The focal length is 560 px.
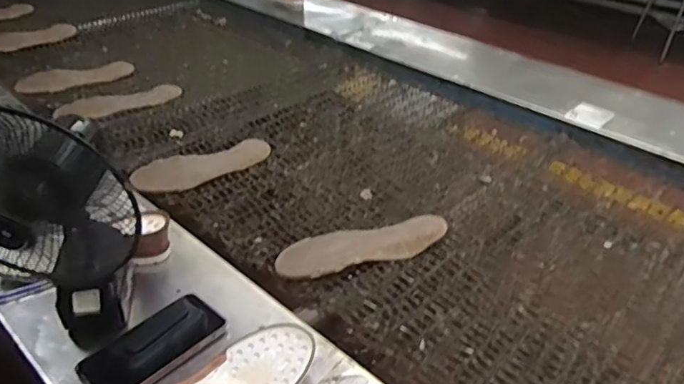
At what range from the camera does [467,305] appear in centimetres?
76.8

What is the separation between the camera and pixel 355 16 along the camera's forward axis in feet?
5.67

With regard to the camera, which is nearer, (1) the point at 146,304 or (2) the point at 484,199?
(1) the point at 146,304

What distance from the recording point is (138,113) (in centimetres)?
119.5

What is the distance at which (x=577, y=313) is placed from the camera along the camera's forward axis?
76.8 cm

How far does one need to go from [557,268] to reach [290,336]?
1.417 ft

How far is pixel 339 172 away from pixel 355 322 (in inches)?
14.71

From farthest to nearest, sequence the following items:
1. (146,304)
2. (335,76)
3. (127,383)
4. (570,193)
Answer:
(335,76), (570,193), (146,304), (127,383)

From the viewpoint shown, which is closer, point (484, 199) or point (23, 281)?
point (23, 281)

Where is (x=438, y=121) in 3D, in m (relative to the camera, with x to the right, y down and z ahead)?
(0.204, -0.147, 1.199)

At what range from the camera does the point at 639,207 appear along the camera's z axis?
963mm

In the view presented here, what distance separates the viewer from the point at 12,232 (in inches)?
20.09

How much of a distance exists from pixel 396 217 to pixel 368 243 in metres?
0.13

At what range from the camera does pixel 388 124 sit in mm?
1194

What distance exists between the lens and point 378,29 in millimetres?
1643

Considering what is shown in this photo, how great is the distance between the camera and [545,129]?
118.8 cm

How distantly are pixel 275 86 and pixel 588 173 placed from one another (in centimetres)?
72.2

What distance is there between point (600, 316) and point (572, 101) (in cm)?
61.6

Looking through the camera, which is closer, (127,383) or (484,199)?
(127,383)

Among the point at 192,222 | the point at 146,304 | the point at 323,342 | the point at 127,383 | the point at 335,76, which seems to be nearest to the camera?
the point at 127,383

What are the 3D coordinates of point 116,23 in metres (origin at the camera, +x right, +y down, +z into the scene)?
(-0.675, -0.503, 1.683)

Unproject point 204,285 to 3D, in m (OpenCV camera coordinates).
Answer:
(-0.185, 0.126, 0.743)

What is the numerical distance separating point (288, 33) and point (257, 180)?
0.74 meters
